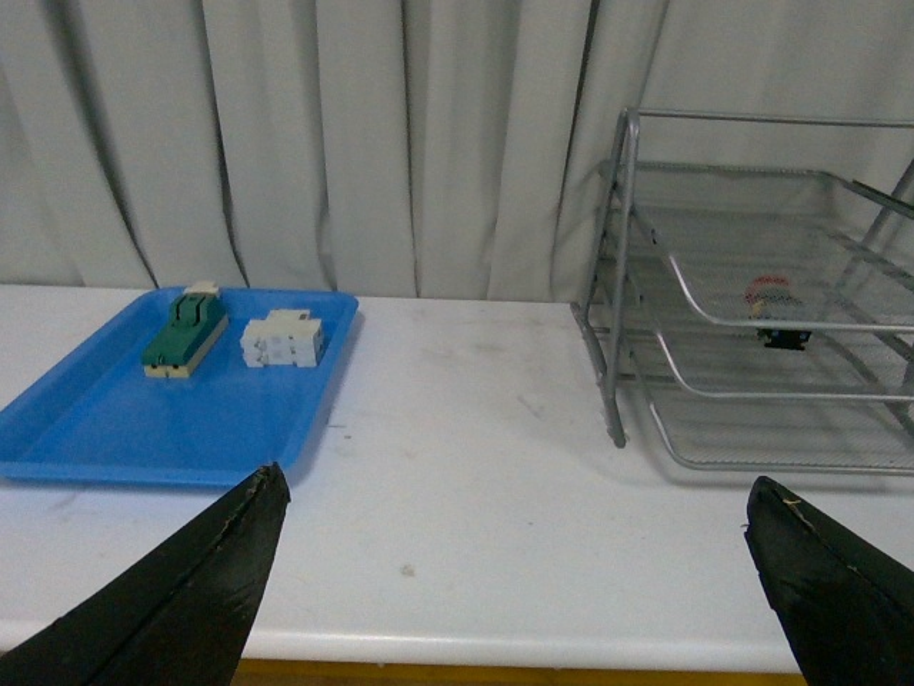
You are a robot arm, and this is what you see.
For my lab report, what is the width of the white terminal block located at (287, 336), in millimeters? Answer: Roughly 83 mm.
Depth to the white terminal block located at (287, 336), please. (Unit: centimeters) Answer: 59.0 cm or so.
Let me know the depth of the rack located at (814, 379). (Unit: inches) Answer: Approximately 23.1 in.
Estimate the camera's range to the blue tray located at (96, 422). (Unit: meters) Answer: It's 0.516 m away.
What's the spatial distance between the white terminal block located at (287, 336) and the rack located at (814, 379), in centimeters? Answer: They're about 54.8 cm apart.
